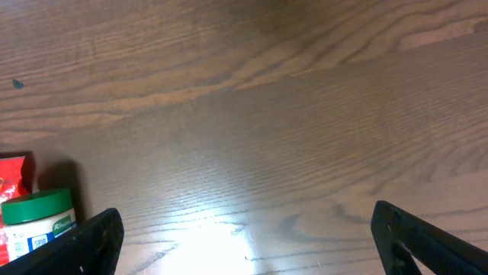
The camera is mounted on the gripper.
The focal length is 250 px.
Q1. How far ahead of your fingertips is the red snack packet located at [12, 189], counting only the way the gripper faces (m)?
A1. Approximately 0.177 m.

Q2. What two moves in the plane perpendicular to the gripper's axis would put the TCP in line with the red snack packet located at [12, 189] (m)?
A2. Left: 0.288 m; down: 0.117 m.

